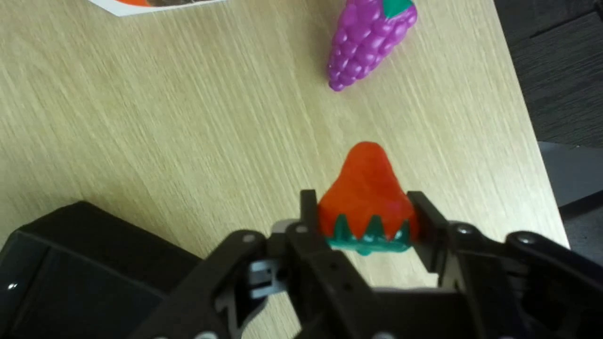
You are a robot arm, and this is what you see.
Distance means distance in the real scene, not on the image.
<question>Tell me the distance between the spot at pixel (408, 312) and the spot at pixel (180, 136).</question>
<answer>roughly 23.7 centimeters</answer>
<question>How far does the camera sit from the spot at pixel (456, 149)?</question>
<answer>Somewhere near 28.3 centimeters.</answer>
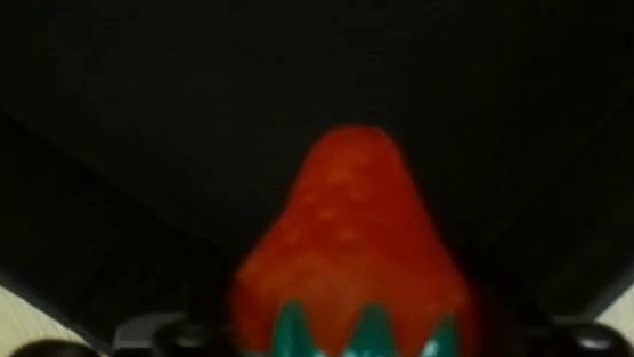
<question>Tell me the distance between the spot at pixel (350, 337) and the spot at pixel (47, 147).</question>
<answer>roughly 13.8 centimeters</answer>
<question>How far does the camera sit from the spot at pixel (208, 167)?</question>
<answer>Somewhere near 24.2 centimeters.</answer>
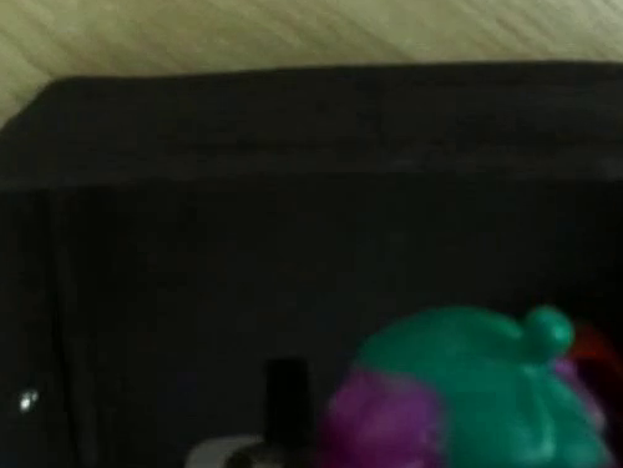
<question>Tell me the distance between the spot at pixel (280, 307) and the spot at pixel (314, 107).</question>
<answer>roughly 7.0 centimeters</answer>
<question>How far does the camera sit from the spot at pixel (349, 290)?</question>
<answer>Somewhere near 23.8 centimeters.</answer>
